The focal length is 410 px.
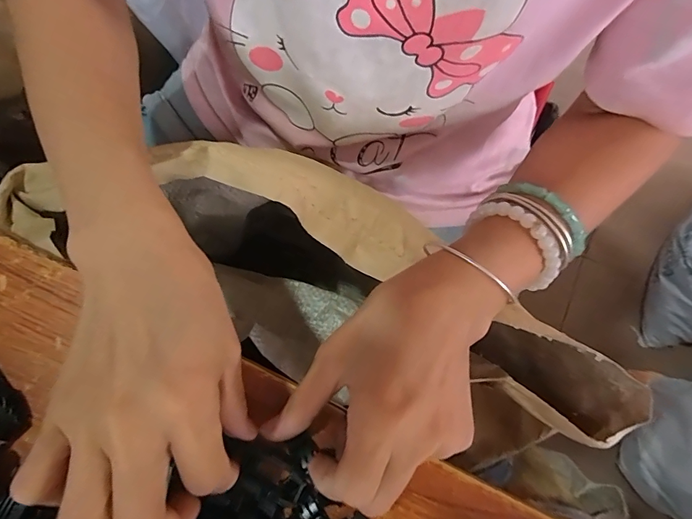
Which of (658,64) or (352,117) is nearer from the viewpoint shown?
(658,64)

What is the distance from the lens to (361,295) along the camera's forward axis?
398mm

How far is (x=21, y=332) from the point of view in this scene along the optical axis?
0.22 m

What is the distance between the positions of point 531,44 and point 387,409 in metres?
0.20

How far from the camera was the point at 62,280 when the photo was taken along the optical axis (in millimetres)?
229

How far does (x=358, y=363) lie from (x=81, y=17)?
0.23 metres

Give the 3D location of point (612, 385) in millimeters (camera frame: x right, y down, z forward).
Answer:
(160, 77, 266)

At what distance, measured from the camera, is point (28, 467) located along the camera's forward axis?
140mm

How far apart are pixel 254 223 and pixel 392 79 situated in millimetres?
184

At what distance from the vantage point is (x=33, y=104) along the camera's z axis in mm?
208

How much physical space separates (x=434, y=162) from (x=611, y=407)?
20.1cm

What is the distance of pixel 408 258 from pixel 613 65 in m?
0.15

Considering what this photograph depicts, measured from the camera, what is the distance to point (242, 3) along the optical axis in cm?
24.6

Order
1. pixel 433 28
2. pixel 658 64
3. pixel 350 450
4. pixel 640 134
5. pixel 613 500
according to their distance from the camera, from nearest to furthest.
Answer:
pixel 350 450 < pixel 433 28 < pixel 658 64 < pixel 640 134 < pixel 613 500

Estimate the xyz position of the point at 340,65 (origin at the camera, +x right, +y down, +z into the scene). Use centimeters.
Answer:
(-0.4, -11.0, 23.5)

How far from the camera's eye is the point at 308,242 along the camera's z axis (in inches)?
15.26

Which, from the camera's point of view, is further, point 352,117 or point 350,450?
point 352,117

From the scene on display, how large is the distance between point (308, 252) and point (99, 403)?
0.849ft

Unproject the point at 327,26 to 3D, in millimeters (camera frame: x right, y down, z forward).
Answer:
(-10, -121, 215)

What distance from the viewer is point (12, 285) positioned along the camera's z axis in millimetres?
225

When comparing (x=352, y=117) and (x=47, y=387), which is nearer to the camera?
(x=47, y=387)

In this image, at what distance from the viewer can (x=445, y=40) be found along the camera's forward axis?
201mm

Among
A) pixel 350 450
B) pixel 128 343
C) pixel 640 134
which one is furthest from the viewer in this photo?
pixel 640 134
